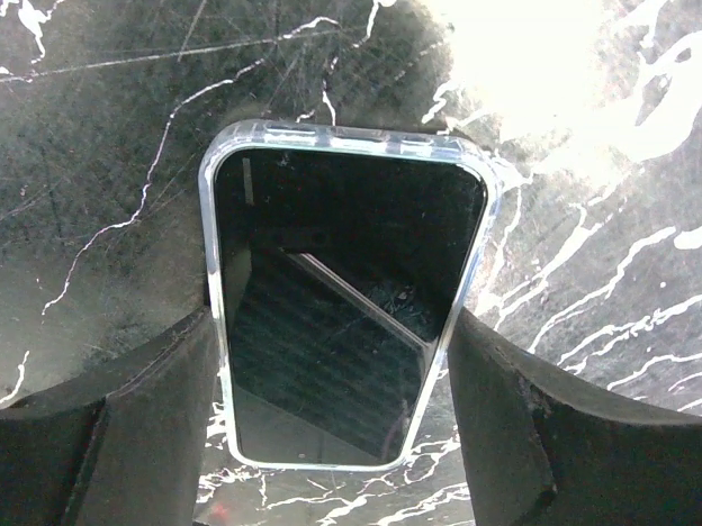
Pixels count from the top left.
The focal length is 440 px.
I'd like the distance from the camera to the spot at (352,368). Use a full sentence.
In this image, the depth of the spot at (352,368) is roughly 14.9 cm.
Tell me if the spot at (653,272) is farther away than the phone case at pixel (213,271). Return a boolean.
true
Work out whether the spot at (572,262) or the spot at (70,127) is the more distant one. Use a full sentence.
As for the spot at (572,262) and the spot at (70,127), the farther away is the spot at (572,262).
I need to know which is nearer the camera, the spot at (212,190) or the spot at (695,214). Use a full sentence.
Of the spot at (212,190) and the spot at (695,214), nearest the camera position is the spot at (212,190).
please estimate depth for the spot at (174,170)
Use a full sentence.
From the lens, the spot at (174,170) is about 11.5 cm away.
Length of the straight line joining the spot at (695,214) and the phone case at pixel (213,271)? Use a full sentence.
The direct distance between the spot at (695,214) and the phone case at pixel (213,271) works out to 14.4 cm.
